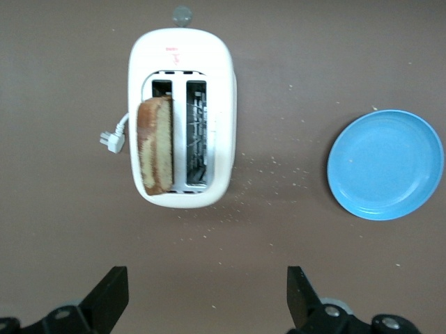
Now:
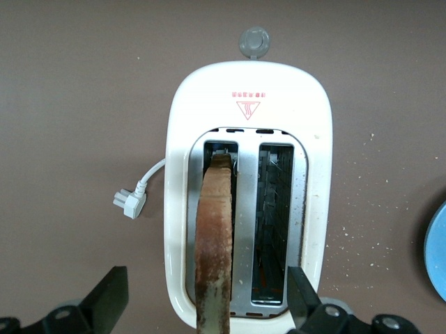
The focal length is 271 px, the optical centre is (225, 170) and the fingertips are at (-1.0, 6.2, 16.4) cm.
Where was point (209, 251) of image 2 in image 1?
[142, 125]
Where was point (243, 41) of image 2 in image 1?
[174, 15]
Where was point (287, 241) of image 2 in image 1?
[206, 144]
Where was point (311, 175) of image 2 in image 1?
[217, 99]
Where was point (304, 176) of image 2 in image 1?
[213, 101]
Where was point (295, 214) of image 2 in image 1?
[210, 126]
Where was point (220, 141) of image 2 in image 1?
[161, 80]
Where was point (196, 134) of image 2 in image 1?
[145, 75]
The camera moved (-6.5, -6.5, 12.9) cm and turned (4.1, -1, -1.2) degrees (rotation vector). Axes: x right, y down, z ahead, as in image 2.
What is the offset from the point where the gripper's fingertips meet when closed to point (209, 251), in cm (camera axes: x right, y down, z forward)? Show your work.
Match in image 1: (142, 125)
Lens distortion: small
With the camera's turn undone = (142, 125) rotated by (-4.1, 1, 1.2) degrees = (149, 143)
Disparity in y = 143 - 251 = -108 px
Pixels from centre = 143 - 170 = -27 px
Depth = (focal length × move down - pixels from centre × move ahead) / disparity = (271 × (-6.5) - (-27) × 12.9) / (-108) = (-1761.5 - (-348.3)) / (-108) = -1413.2 / (-108) = 13.1 cm
Right of the camera = (x - centre x) × depth / focal length = (209 - 225) × 13.1 / 271 = -0.8 cm
Down from the camera = (y - centre y) × depth / focal length = (251 - 170) × 13.1 / 271 = 3.9 cm
From the fingertips = (right, down, depth) - fingertips = (-0.8, 3.9, 13.1) - (-1.0, 6.2, 16.4) = (0.2, -2.3, -3.3) cm
Between the fingers? no
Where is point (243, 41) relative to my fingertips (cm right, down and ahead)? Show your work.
Match in image 1: (174, 15)
Lens distortion: small
With the camera's turn undone = (174, 15) rotated by (-4.1, 1, 1.2) degrees = (184, 39)
Disparity in x = 184 - 243 = -59 px
Pixels from centre = 184 - 225 = -41 px
Depth = (focal length × move right - pixels from centre × move ahead) / disparity = (271 × (-6.5) - (-41) × 12.9) / (-59) = (-1761.5 - (-528.9)) / (-59) = -1232.6 / (-59) = 20.9 cm
Right of the camera = (x - centre x) × depth / focal length = (243 - 225) × 20.9 / 271 = 1.4 cm
Down from the camera = (y - centre y) × depth / focal length = (41 - 170) × 20.9 / 271 = -9.9 cm
From the fingertips = (right, down, depth) - fingertips = (1.4, -9.9, 20.9) - (-1.0, 6.2, 16.4) = (2.4, -16.1, 4.5) cm
Between the fingers? no
